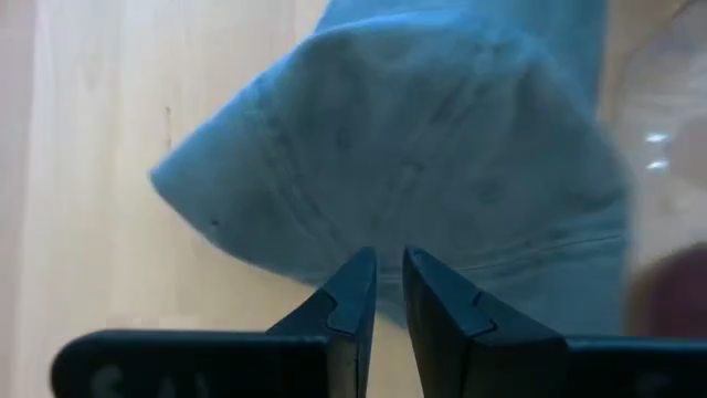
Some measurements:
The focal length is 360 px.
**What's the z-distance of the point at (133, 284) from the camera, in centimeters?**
The depth is 17.9 centimeters.

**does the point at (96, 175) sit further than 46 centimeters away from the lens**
no

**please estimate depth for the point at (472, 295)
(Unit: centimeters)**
7.3 centimeters from the camera.

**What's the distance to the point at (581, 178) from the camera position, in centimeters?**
16.6 centimeters.

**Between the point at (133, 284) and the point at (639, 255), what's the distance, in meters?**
Around 0.253 meters.

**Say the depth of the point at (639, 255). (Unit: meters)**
Around 0.175 meters.

